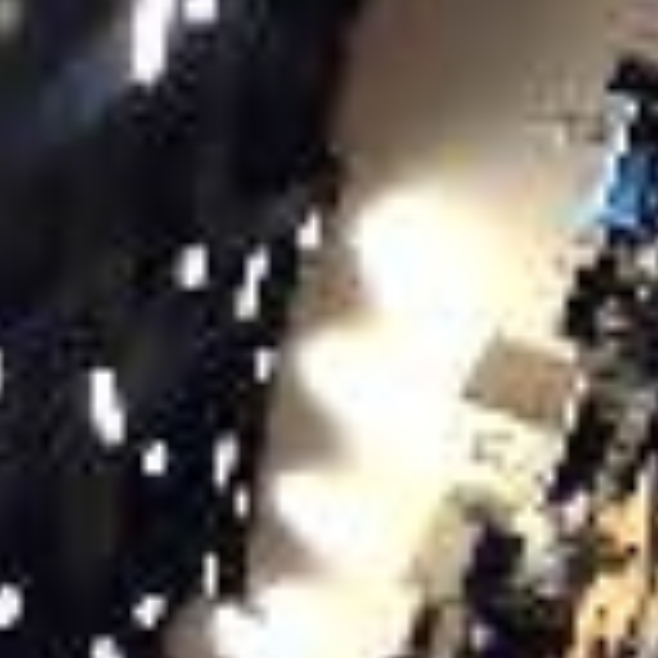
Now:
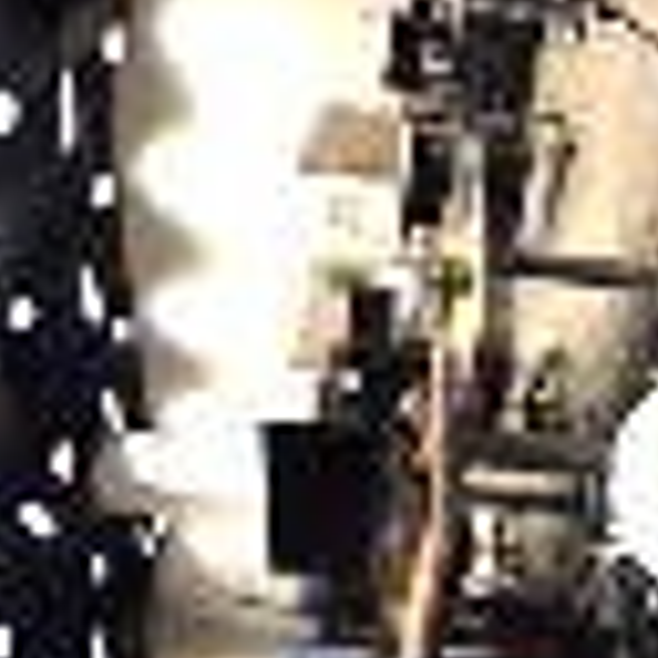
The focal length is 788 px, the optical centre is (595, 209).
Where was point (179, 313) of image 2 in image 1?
[303, 501]
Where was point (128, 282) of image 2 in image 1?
[261, 458]
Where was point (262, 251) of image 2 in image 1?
[404, 466]
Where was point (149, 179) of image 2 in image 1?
[310, 368]
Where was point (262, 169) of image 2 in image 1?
[427, 389]
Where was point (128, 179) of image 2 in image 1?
[290, 362]
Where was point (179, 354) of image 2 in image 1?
[291, 540]
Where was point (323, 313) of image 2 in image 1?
[448, 542]
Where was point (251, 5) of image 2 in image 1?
[455, 232]
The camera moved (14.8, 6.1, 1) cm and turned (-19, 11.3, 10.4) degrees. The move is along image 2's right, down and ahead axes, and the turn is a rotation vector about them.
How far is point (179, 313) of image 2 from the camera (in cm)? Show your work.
In image 1: (303, 501)
Lens distortion: too large to triangulate
Estimated depth ≈ 648.2 cm
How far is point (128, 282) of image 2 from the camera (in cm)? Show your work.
In image 1: (261, 458)
Lens distortion: too large to triangulate
Estimated depth ≈ 634.5 cm
